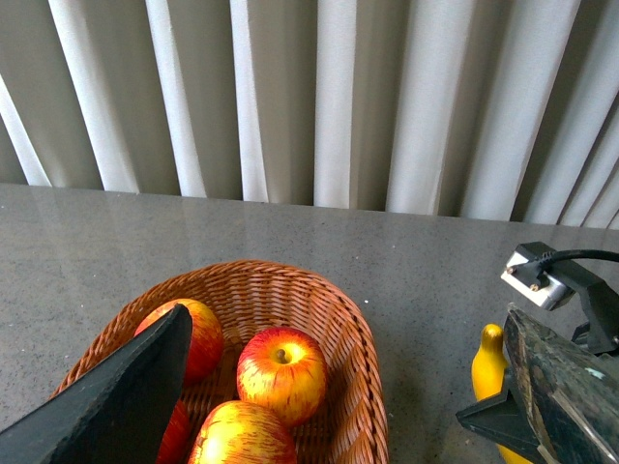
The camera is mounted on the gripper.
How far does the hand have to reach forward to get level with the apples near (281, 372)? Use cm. Approx. 11.5 cm.
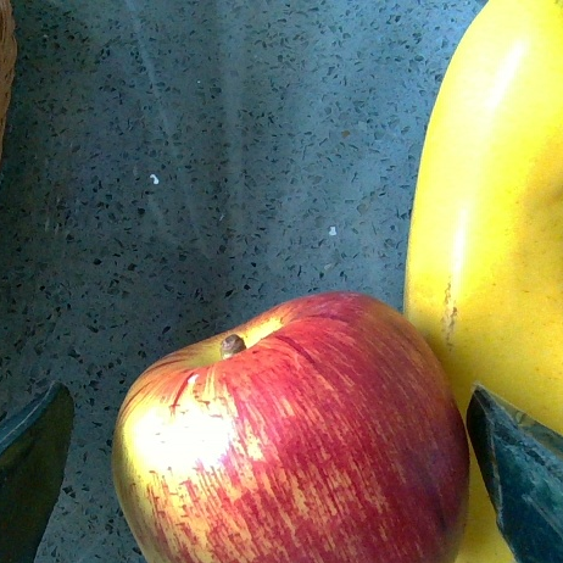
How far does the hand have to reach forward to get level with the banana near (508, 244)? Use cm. Approx. 2.6 cm.
